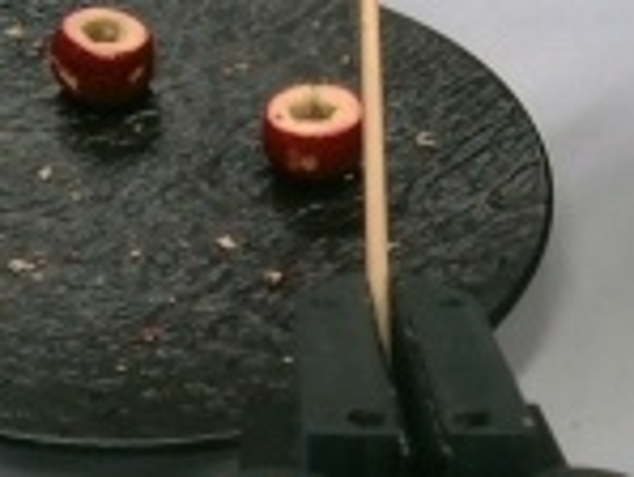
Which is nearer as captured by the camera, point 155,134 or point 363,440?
point 363,440

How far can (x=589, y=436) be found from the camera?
0.693 ft

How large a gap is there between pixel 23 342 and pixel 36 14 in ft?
0.473

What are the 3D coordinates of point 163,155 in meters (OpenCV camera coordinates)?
(-0.045, -0.024, 0.269)

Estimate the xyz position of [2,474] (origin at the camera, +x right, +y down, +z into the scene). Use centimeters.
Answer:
(-6.8, 5.1, 19.3)

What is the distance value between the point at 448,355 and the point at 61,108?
0.713ft

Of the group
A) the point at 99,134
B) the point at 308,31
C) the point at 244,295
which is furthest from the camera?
the point at 308,31

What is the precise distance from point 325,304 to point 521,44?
268 mm

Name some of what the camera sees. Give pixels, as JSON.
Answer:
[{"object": "brittle skewer", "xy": [368, 27]}]

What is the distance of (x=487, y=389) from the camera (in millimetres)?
84

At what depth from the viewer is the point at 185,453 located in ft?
0.575

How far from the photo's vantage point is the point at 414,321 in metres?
0.098

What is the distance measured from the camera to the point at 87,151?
0.875ft

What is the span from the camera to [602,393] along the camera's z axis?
22.1 centimetres

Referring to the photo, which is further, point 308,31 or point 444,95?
point 308,31

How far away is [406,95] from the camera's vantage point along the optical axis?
28.8 centimetres

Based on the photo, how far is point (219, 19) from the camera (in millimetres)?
315

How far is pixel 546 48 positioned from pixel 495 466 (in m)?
0.297
